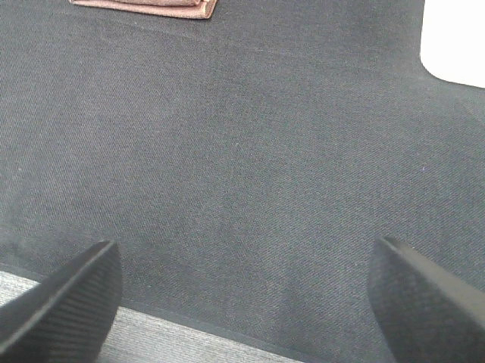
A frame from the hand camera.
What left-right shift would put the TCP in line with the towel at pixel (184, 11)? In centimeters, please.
For the towel at pixel (184, 11): 5.7 centimeters to the left.
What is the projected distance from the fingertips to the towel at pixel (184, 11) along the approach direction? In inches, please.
Around 14.2 inches to go.
